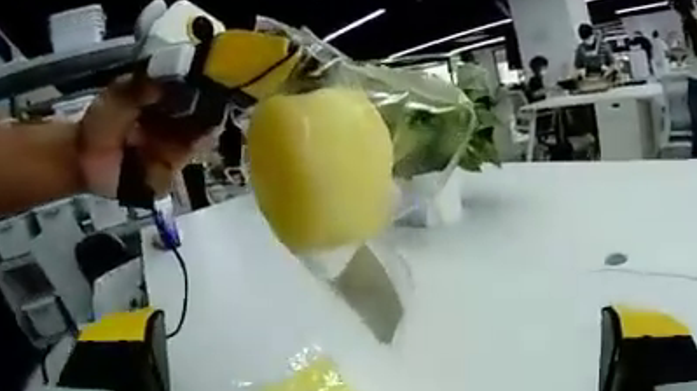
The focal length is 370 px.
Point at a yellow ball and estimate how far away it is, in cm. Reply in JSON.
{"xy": [320, 145], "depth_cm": 14.3}
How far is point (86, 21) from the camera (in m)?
1.718
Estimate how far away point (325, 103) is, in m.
0.149
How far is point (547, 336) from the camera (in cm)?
36.5
